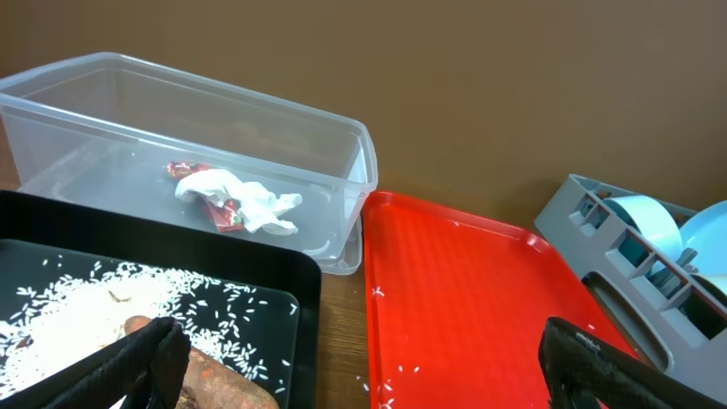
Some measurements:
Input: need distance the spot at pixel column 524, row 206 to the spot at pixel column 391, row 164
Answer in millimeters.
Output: 264
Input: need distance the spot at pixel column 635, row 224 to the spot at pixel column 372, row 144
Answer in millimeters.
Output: 353
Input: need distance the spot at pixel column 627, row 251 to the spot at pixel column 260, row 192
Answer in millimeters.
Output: 459
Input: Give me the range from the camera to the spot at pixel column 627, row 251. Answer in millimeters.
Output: 470
